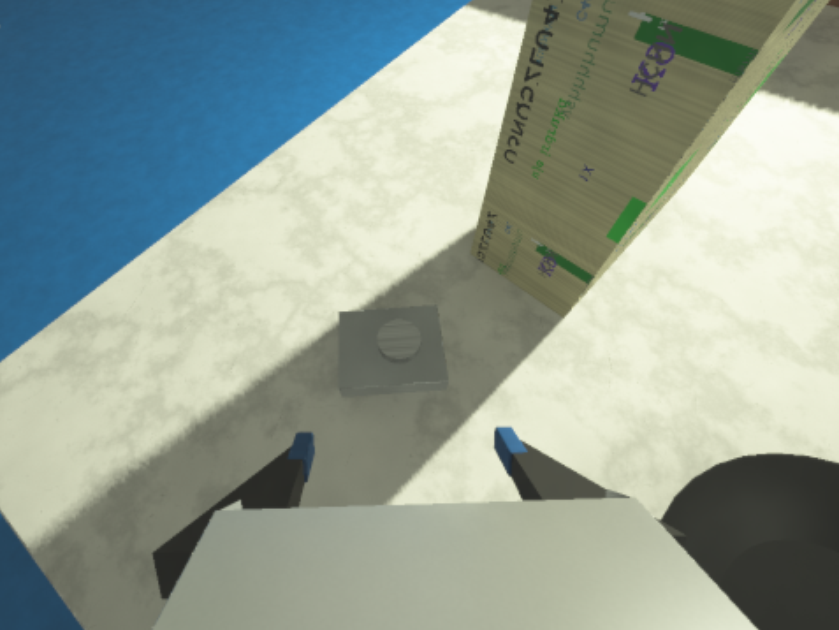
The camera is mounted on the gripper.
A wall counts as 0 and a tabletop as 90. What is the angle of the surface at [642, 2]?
About 0°.
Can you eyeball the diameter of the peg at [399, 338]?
About 2.9 cm.
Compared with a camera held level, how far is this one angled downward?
About 60°.
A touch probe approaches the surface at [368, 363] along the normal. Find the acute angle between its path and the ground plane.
About 90°.
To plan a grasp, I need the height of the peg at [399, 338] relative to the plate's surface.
About 0.8 cm.
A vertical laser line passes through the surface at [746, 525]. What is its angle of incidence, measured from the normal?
About 22°.
